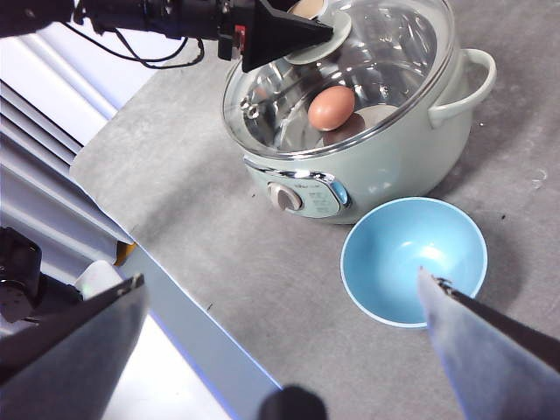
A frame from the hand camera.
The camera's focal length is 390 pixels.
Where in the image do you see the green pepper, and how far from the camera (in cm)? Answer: Not visible
